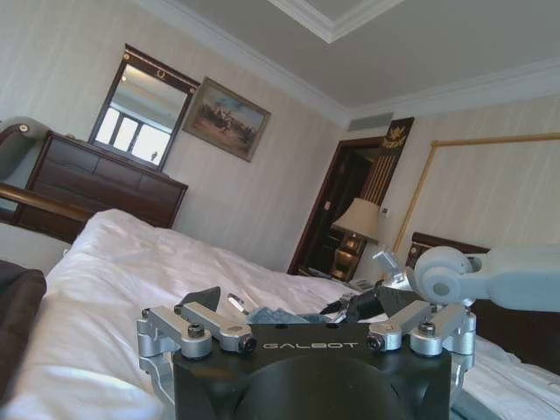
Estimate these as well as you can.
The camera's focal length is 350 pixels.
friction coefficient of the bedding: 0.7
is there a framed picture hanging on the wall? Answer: yes, there's a framed picture on the wall.
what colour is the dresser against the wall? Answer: the dresser is dark brown.
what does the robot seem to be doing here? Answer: it seems to be handling some bluish cloth on a bed, though the exact task isn't clear.
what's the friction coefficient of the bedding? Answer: the bedding's friction coefficient is 0.7.
Which is closer to where the photo was taken from, the spot at pixel (86, 111) or the spot at pixel (114, 272)? Answer: The spot at pixel (114, 272).
